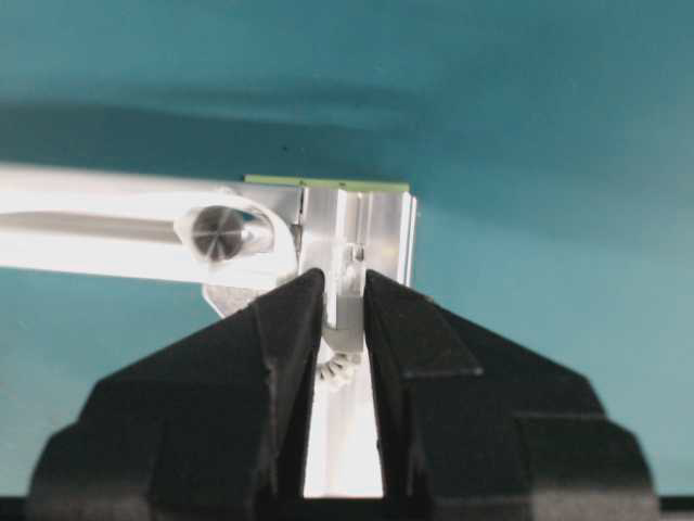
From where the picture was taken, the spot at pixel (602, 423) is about 78 mm away.
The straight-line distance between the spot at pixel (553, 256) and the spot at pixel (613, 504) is 149 mm.
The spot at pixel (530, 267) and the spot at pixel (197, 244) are 105 mm apart.
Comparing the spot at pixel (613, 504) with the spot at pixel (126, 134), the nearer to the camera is the spot at pixel (613, 504).
